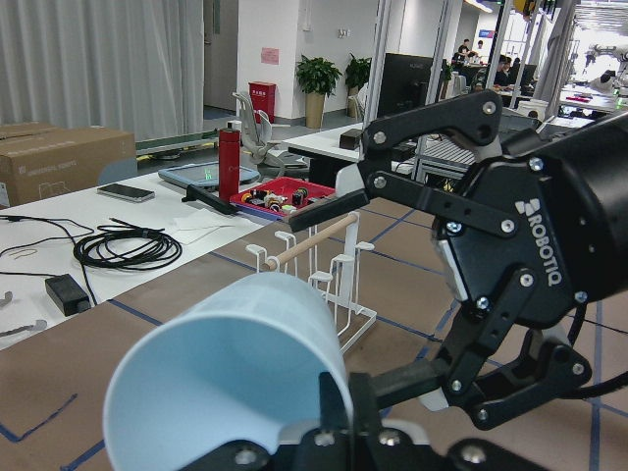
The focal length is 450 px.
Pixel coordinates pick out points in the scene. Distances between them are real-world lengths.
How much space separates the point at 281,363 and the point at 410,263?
0.807 metres

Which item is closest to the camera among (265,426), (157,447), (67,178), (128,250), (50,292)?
(157,447)

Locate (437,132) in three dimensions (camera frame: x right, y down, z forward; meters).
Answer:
(0.053, -0.046, 0.199)

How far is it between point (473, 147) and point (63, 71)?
3.983 metres

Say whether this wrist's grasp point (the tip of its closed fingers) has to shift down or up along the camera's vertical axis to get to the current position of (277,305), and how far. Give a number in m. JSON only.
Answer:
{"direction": "up", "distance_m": 0.033}

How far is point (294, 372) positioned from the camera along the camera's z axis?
20.6 cm

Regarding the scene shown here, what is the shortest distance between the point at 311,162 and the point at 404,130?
2122 mm

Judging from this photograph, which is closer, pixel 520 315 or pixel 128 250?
pixel 520 315

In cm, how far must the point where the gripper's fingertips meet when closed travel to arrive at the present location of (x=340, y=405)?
2.9

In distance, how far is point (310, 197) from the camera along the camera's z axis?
4.822 ft

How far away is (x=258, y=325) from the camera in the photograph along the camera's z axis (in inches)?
8.03

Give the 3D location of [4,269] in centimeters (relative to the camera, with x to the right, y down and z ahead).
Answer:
(-65.0, 6.7, 94.5)

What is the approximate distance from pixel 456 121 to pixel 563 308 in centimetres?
9.6

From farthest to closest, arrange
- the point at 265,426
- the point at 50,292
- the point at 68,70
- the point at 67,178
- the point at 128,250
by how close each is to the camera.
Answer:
the point at 68,70, the point at 67,178, the point at 128,250, the point at 50,292, the point at 265,426

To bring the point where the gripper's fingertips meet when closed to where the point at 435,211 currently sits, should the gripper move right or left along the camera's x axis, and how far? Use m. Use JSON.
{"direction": "right", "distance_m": 0.038}

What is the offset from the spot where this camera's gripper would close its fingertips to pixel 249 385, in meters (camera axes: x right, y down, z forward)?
(-0.042, 0.008, 0.042)

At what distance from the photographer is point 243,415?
0.627 feet

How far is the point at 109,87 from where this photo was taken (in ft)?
12.470

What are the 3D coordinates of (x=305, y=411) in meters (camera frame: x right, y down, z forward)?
(-0.004, 0.073, 0.190)

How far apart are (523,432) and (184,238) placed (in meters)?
0.869

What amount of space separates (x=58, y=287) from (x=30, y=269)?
15.4 cm

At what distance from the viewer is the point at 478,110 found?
0.639ft

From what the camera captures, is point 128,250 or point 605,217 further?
point 128,250

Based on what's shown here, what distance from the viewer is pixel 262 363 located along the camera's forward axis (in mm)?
208

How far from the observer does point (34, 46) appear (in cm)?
322.8

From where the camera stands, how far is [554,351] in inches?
8.10

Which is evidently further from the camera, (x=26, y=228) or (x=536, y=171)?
(x=26, y=228)
